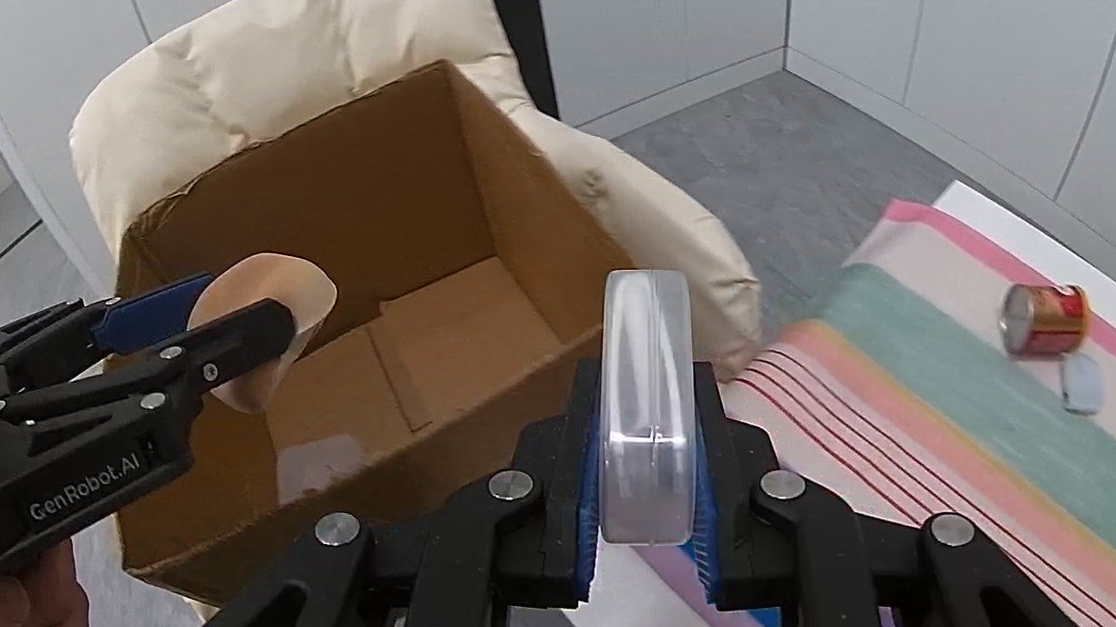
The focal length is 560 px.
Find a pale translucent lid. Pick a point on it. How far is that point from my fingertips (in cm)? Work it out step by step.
Where the fingertips would meet: pixel (639, 386), depth ≈ 12.9 cm
Pale translucent lid: pixel (645, 413), depth ≈ 9.5 cm
Forward = object depth - fingertip depth = 9.5 - 12.9 = -3.4 cm
Right of the fingertips ≈ 0.1 cm
Down from the fingertips ≈ -0.5 cm
Distance = sqrt(forward^2 + right^2 + down^2) = sqrt((-3.4)^2 + 0.1^2 + (-0.5)^2) = 3.4 cm
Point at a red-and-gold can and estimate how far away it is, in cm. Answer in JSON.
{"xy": [1045, 318], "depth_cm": 33.5}
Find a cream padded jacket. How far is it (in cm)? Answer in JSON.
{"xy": [315, 38], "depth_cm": 49.9}
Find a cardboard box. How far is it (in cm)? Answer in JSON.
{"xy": [458, 248], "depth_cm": 50.7}
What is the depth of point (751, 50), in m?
1.50
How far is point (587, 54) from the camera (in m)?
1.22
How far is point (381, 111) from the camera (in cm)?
38.4
